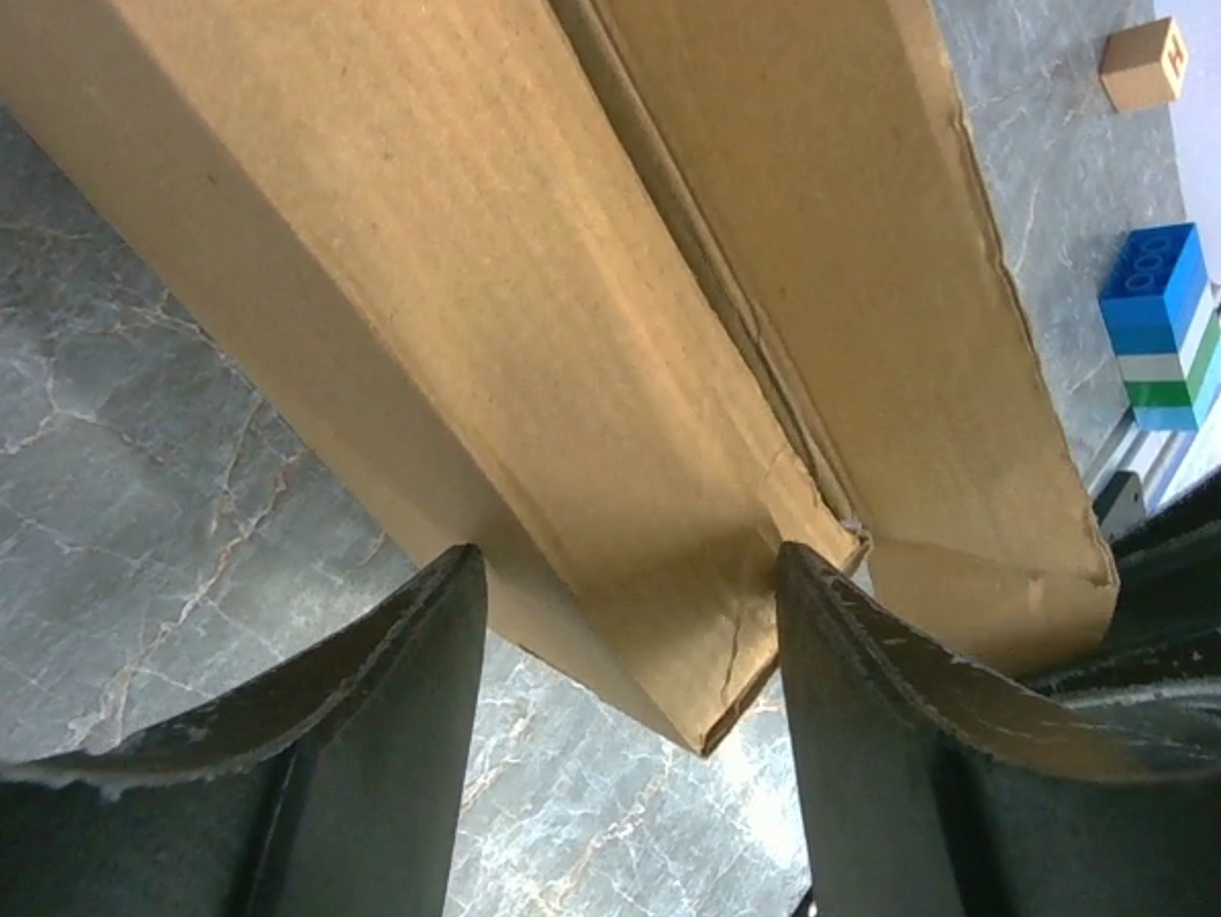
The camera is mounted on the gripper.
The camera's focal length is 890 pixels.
Measured in real life, the longer item of the box @ (1144, 62) and the blue block @ (1156, 286) is the blue block.
Relative to the box @ (1144, 62), the blue block @ (1156, 286) is, in the camera's directions, 11 mm right, 112 mm down and 10 mm forward.
